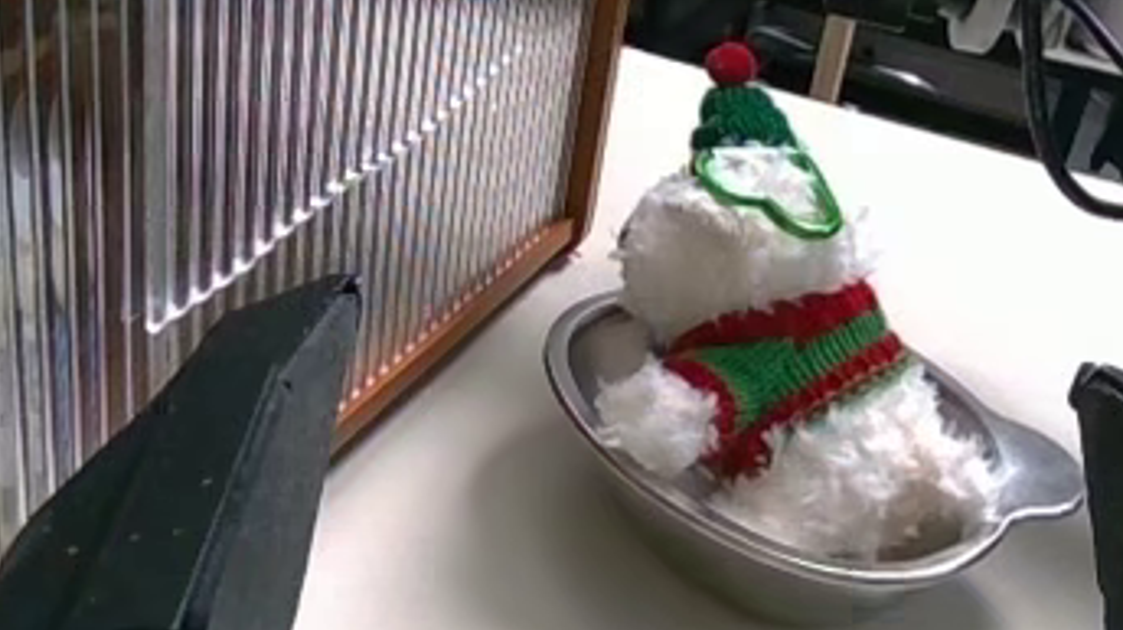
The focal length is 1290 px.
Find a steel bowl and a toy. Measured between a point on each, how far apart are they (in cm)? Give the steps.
Steel bowl: pixel (791, 585), depth ≈ 31.6 cm
Toy: pixel (778, 390), depth ≈ 34.3 cm
Offset in the image plane ≈ 4.6 cm
Depth offset = 34.3 - 31.6 = 2.7 cm
Distance = √(offset in the image plane² + depth offset²) = √(4.6² + 2.7²) = 5.3 cm
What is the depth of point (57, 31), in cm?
20.8
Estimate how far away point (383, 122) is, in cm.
32.6
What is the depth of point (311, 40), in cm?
27.9
